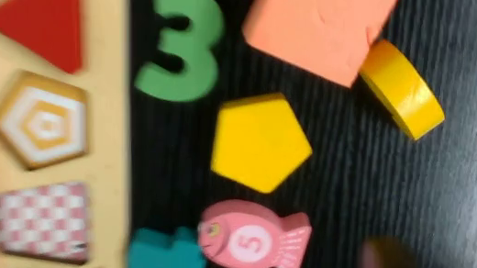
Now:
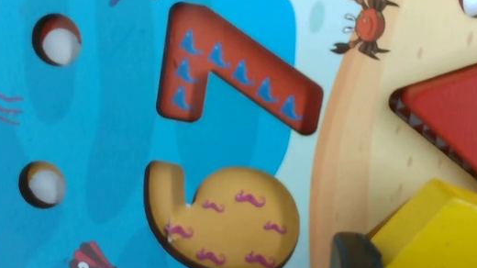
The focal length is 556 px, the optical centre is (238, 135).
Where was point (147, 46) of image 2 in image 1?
out of view
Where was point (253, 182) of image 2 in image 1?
out of view
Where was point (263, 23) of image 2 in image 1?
out of view
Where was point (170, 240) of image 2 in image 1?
out of view
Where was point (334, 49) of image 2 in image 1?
out of view
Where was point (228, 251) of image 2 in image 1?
out of view
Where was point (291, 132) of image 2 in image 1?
out of view
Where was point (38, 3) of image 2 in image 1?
out of view
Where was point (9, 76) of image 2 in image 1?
out of view
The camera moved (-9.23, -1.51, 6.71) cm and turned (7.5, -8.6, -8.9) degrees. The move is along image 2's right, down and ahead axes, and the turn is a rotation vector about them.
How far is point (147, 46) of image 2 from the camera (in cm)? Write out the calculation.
In image 1: out of view, so can't triangulate
Depth by eye ≈ 12.9 cm
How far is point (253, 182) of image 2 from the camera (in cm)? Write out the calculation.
In image 1: out of view, so can't triangulate
Depth by eye ≈ 13.2 cm
